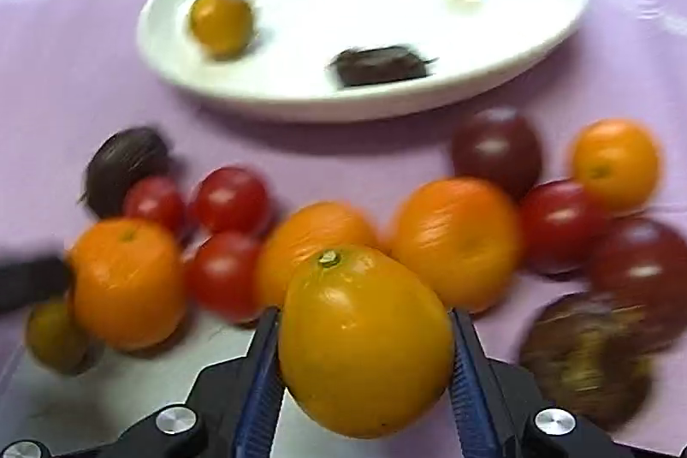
1. How wide is the smooth yellow-orange oval fruit at pixel [366, 348], for grasping purposes?
A) 34 mm B) 73 mm
A) 34 mm
2. I'm wondering how far the smooth yellow-orange oval fruit at pixel [366, 348] is from the small yellow fruit at pixel [219, 16].
A) 956 mm B) 456 mm C) 217 mm
C) 217 mm
3. Estimate the camera's range to the smooth yellow-orange oval fruit at pixel [366, 348].
A) 95 mm B) 62 mm
A) 95 mm
